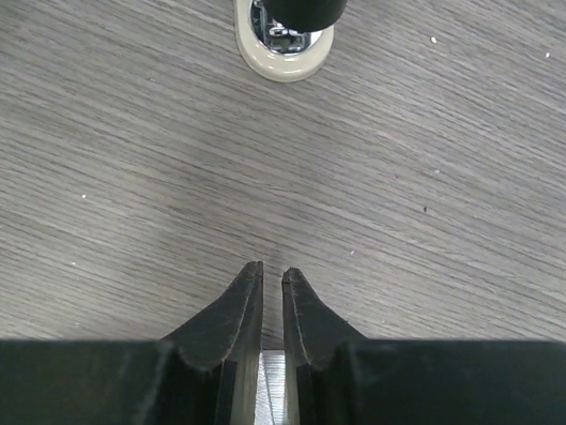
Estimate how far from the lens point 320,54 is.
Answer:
About 16 cm.
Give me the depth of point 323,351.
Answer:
About 7 cm.
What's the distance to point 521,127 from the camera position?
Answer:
About 18 cm.
